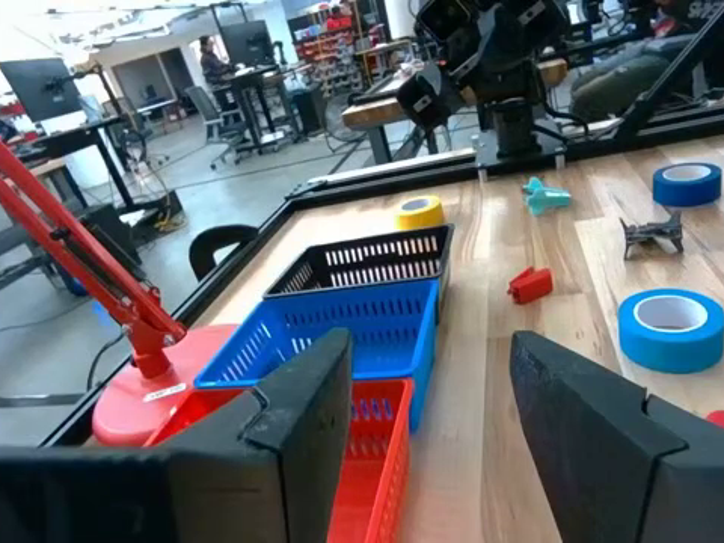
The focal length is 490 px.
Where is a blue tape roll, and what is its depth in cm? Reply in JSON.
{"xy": [670, 319], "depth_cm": 32.9}
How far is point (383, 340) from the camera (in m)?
0.401
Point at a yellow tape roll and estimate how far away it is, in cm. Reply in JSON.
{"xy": [420, 213], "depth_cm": 61.2}
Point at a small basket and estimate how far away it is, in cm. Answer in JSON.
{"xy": [379, 522], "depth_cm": 20.6}
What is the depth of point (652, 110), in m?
0.669
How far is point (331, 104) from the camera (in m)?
5.185
